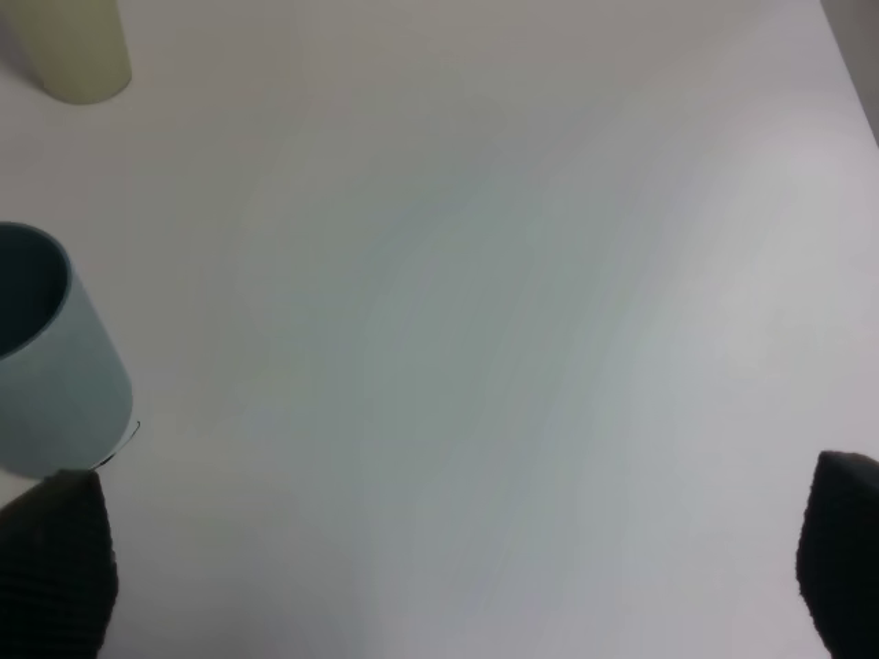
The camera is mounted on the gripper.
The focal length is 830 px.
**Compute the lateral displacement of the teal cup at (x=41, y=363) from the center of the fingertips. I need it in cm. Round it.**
11 cm to the left.

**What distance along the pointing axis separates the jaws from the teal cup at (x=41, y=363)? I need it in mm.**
Roughly 126 mm.

